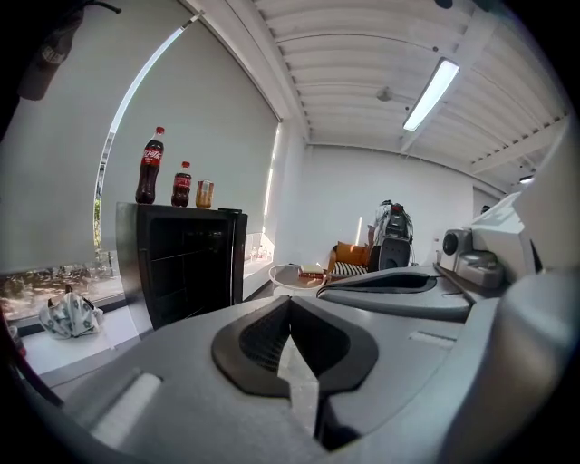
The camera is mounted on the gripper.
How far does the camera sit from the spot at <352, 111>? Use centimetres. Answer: 164.1
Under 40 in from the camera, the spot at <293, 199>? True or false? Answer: false
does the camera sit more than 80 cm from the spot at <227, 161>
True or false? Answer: true
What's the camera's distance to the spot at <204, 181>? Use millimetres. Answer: 479
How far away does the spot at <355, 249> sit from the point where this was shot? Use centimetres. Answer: 235.1
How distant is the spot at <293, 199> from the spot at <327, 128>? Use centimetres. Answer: 161.7
